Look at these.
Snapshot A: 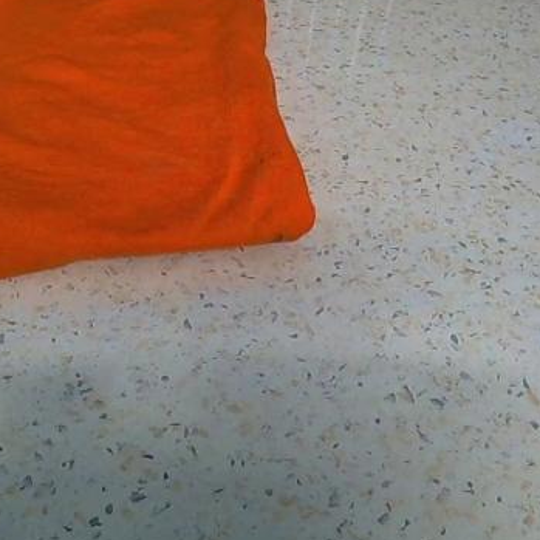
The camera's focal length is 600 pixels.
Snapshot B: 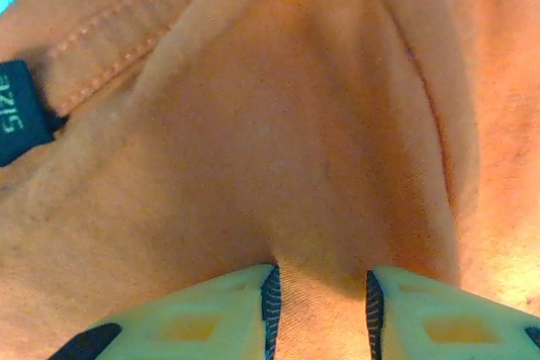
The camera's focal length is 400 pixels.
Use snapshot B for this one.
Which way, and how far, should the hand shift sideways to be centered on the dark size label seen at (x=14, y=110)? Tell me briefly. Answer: Best guess: 69 millimeters left.
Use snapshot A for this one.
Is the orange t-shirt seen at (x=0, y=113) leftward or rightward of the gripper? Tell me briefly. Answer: Left!
